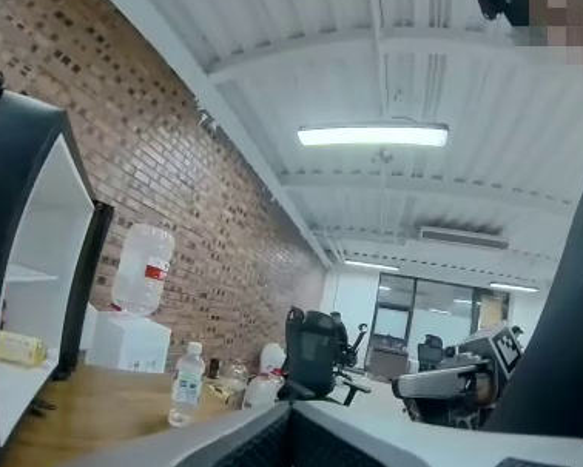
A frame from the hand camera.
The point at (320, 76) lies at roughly 1.8 m from the camera.
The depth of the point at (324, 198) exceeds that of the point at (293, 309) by 1.1 m.
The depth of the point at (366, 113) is 2.0 m.
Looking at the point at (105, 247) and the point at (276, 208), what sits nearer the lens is the point at (105, 247).
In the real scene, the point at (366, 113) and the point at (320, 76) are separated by 0.5 m, point to point.
